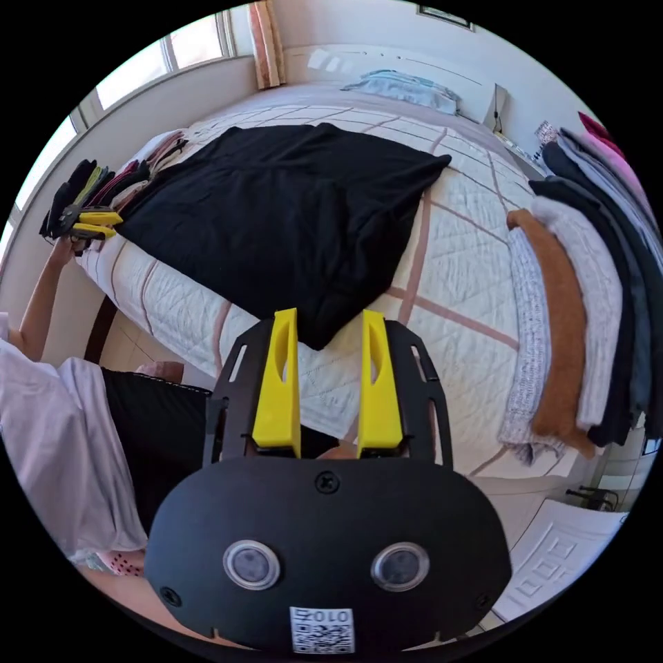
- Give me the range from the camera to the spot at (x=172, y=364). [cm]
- 60.3 cm.
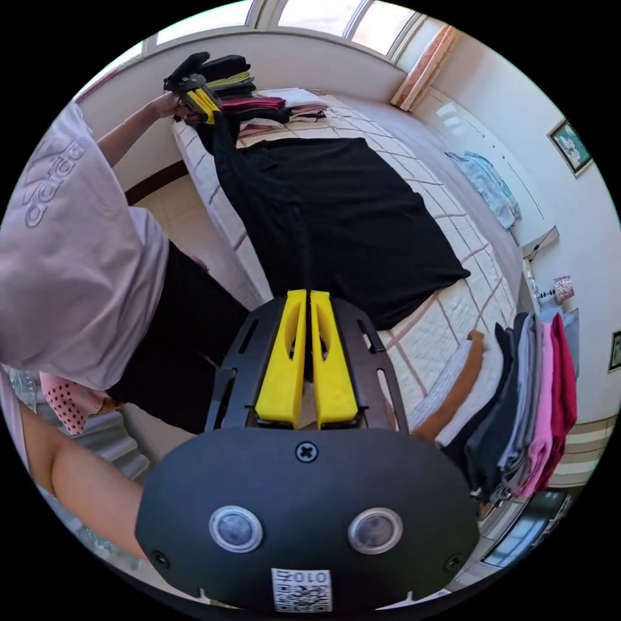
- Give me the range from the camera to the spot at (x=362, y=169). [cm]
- 52.2 cm.
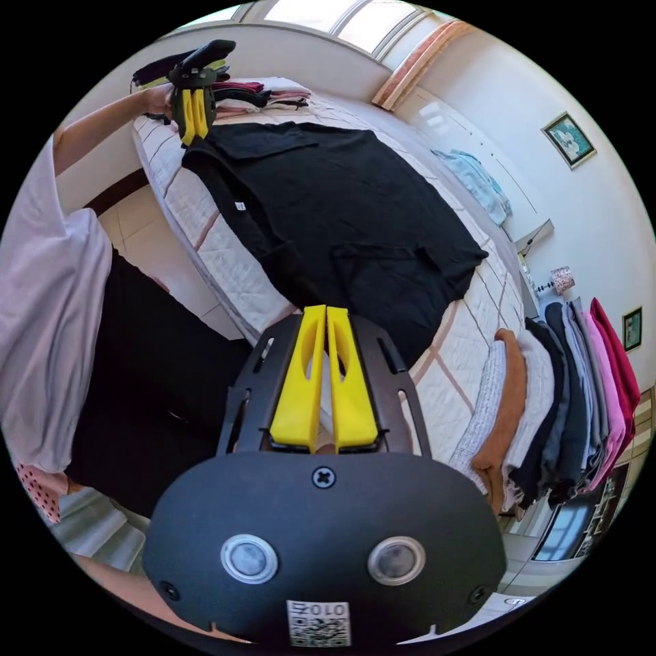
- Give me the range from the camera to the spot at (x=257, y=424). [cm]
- 6.3 cm.
